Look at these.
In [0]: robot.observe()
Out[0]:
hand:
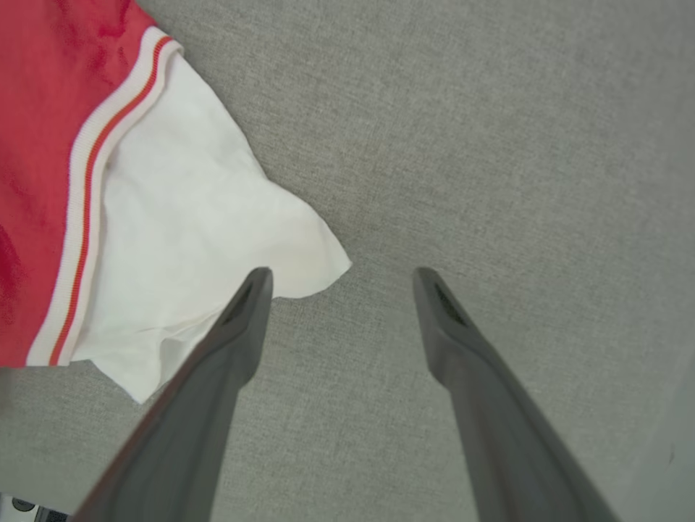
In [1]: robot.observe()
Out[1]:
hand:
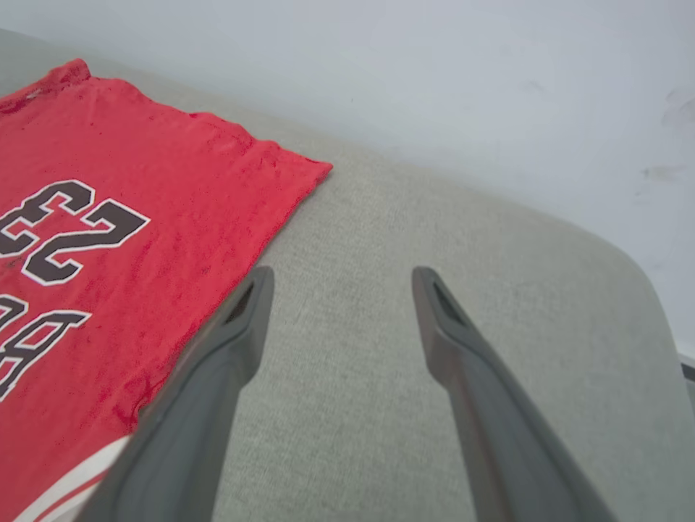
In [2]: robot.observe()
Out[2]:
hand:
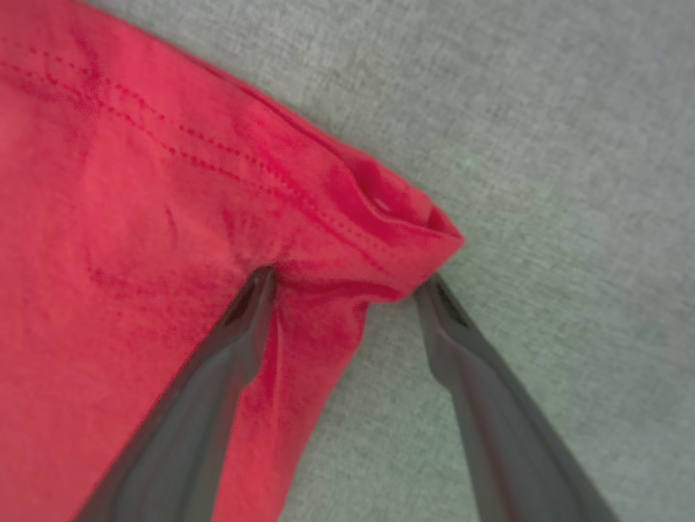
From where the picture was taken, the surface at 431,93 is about 0.078 m away.
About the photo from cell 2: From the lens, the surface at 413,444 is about 0.104 m away.
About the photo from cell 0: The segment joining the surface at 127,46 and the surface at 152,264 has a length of 0.098 m.
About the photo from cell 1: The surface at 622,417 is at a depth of 0.264 m.
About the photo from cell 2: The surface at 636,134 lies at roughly 0.081 m from the camera.
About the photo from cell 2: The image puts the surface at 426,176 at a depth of 0.083 m.
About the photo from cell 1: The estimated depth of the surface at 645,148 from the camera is 0.459 m.
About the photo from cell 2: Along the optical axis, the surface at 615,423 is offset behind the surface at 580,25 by 0.031 m.
